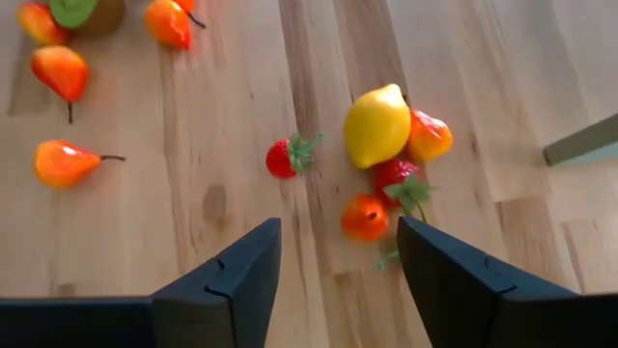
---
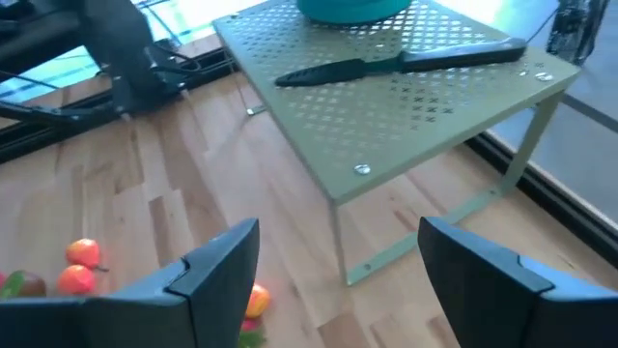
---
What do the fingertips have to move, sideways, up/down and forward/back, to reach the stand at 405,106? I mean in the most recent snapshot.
right by 6.2 cm, then up by 1.8 cm, then forward by 15.6 cm
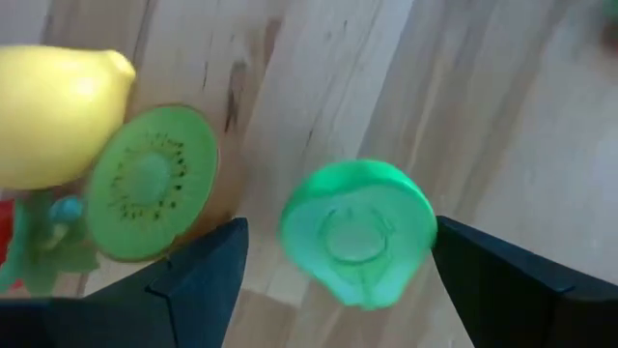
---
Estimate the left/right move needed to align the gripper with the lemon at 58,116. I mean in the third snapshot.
left by 8.3 cm
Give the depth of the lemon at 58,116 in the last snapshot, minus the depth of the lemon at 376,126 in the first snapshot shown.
-10.9 cm
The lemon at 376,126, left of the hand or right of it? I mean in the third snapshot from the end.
right
